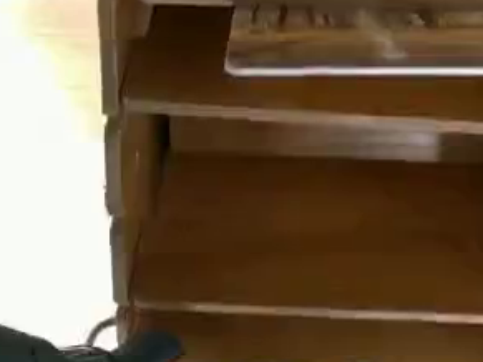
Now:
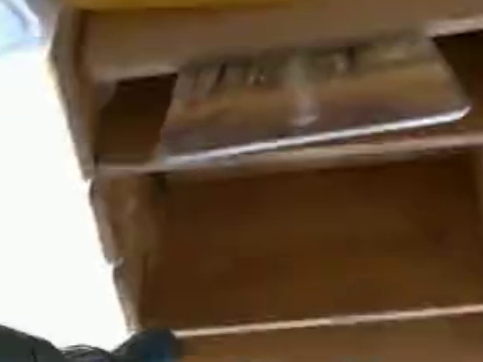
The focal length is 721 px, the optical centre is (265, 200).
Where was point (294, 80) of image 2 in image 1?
[368, 27]
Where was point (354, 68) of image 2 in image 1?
[432, 25]
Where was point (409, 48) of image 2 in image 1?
out of view
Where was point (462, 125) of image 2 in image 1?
out of view
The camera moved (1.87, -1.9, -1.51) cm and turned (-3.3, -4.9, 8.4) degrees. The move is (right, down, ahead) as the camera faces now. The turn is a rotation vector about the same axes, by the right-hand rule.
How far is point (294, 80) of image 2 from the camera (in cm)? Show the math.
Match in image 1: (368, 27)
Lens distortion: small
Corrected for the turn = (368, 27) rotated by (3.3, 4.9, -8.4) degrees = (403, -39)
Shift in y = -39 - 80 = -119 px
Pixels from centre = -39 - 200 = -239 px
Depth = (focal length * move down - pixels from centre * move ahead) / shift = (721 * (-1.9) - (-239) * (-1.51)) / (-119) = (-1369.9 - 360.89) / (-119) = -1730.79 / (-119) = 14.5 cm
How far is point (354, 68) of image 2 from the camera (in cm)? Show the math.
Match in image 1: (432, 25)
Lens distortion: small
Corrected for the turn = (432, 25) rotated by (3.3, 4.9, -8.4) degrees = (470, -52)
Shift in y = -52 - 68 = -120 px
Pixels from centre = -52 - 200 = -252 px
Depth = (focal length * move down - pixels from centre * move ahead) / shift = (721 * (-1.9) - (-252) * (-1.51)) / (-120) = (-1369.9 - 380.52) / (-120) = -1750.42 / (-120) = 14.6 cm
